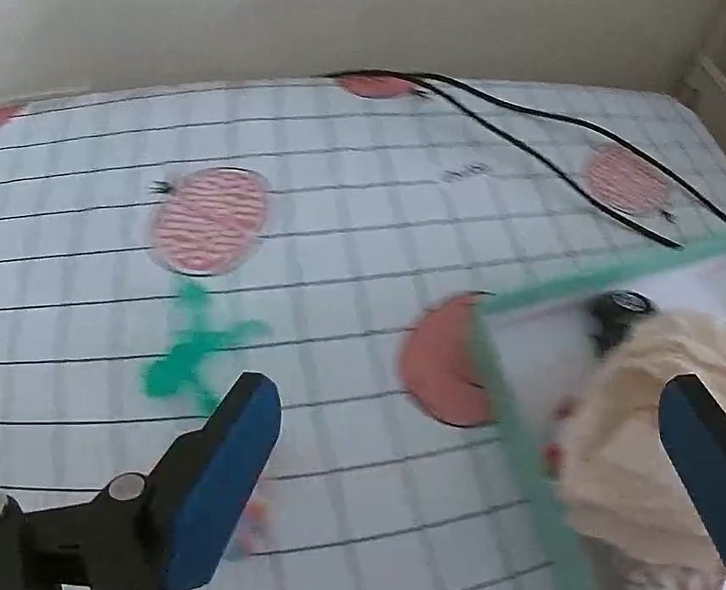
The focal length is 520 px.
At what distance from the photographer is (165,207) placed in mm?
263

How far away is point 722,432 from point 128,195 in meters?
0.281

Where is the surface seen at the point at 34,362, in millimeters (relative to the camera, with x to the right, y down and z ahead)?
(-157, 35, 211)

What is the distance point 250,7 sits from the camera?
14.06 inches

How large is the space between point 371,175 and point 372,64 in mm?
185

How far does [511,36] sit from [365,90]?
0.177 meters

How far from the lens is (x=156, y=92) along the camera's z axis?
309 mm

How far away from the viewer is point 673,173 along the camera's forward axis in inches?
12.50

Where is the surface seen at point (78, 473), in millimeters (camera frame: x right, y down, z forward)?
(-122, 76, 188)

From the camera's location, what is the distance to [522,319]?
0.232 metres

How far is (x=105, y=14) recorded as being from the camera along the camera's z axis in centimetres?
33.4

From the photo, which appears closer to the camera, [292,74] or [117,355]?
[117,355]

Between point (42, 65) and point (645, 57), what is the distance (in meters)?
0.572

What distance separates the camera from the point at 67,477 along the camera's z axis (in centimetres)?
18.7

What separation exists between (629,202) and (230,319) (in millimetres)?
245

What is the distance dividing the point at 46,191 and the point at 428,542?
267 mm

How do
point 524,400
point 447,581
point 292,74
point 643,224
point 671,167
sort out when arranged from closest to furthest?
point 447,581 → point 524,400 → point 643,224 → point 671,167 → point 292,74

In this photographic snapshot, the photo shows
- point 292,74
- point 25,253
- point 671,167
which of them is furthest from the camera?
point 292,74

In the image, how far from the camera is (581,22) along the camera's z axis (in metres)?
0.396

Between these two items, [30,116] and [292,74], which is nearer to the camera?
[30,116]

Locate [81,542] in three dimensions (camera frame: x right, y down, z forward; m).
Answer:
(-0.044, 0.038, 0.065)

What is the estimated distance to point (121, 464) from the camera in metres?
0.193

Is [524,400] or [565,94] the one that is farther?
[565,94]
